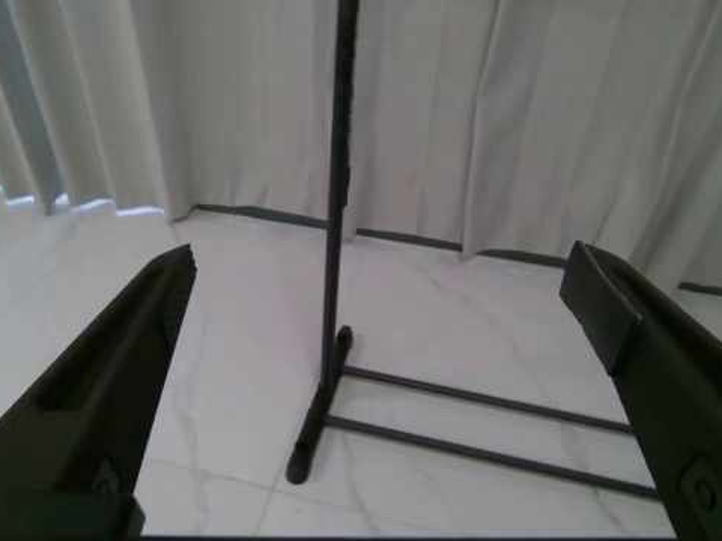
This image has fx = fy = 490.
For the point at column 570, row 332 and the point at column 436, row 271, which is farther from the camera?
I think the point at column 436, row 271.
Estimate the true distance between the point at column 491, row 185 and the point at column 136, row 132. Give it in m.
It comes to 1.07m.
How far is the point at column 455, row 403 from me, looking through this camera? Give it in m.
The camera is 1.05m from the point at column 455, row 403.
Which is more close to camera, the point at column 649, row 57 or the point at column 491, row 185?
The point at column 649, row 57, it seems.
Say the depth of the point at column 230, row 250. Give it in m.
The camera is 1.46m from the point at column 230, row 250.
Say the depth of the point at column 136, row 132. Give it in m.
About 1.45m from the camera.
